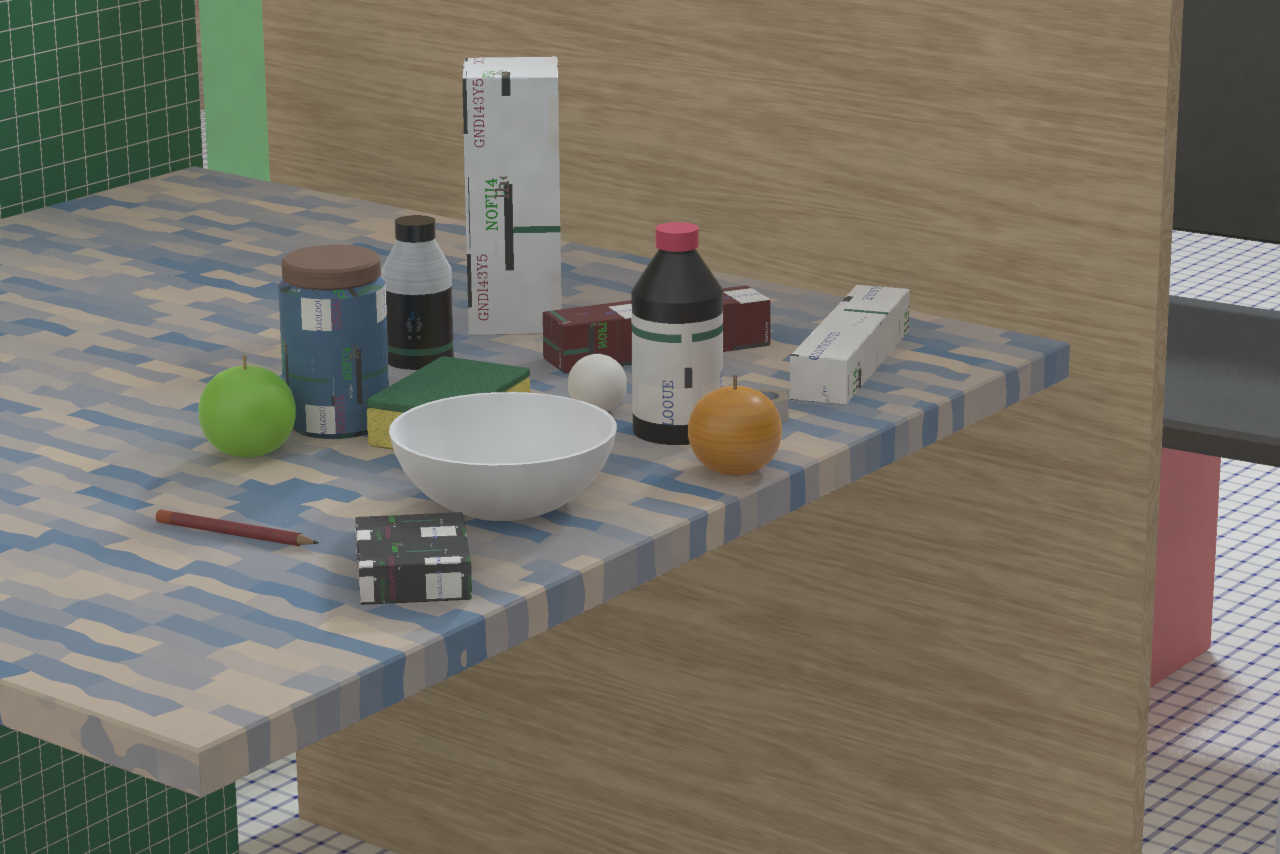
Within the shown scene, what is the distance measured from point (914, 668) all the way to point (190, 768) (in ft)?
3.73

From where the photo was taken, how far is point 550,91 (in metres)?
2.42

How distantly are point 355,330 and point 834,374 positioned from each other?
35.2cm

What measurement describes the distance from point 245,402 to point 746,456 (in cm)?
34.6

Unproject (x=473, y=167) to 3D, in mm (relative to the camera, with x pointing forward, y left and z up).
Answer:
(2433, 128, 199)

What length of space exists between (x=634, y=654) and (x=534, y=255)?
63.2cm

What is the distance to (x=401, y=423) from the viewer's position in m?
2.12

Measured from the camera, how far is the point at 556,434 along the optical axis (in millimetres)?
2156

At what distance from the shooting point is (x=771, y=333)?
2.48m

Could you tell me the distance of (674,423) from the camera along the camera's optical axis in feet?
7.28

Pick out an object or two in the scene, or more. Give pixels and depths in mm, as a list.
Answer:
- jar [333, 337]: 2212 mm

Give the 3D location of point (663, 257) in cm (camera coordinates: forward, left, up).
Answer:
(220.3, -1.6, 11.8)

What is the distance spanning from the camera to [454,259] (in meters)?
2.68

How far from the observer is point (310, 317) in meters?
2.21

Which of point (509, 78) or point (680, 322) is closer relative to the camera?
point (680, 322)

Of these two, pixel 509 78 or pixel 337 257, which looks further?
pixel 509 78

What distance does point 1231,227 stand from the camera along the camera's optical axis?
3455mm

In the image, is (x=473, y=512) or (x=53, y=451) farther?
(x=53, y=451)
